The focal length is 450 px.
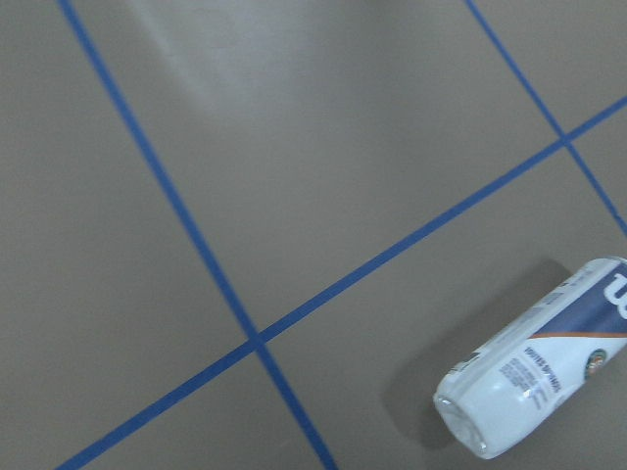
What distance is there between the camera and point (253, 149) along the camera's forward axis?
424 millimetres

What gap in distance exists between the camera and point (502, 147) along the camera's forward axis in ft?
1.606

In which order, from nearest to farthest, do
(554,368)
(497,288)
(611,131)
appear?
(554,368) < (497,288) < (611,131)

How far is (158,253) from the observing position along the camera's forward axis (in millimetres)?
383

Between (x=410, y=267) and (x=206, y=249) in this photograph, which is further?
(x=410, y=267)

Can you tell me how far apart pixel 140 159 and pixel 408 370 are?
11.91 inches

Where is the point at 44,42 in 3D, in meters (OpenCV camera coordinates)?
(-0.240, -0.173, 0.403)

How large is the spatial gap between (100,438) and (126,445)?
0.020m

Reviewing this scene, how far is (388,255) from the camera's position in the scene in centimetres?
43.1

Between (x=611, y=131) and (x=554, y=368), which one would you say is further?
(x=611, y=131)

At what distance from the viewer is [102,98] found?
40.3cm

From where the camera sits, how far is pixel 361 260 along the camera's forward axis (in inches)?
16.67

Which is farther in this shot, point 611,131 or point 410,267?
point 611,131

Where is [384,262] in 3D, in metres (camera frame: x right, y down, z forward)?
(0.067, 0.024, 0.428)

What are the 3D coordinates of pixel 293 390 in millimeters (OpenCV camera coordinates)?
(-17, 129, 382)

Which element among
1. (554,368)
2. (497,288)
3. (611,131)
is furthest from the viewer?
(611,131)

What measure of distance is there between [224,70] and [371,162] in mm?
167

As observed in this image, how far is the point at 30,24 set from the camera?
1.325 feet

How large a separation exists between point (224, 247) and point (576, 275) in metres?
0.319

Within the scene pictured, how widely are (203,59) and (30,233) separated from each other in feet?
0.715

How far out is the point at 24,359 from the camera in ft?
1.123

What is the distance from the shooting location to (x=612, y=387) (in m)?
0.453

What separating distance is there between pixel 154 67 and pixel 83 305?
0.223 meters
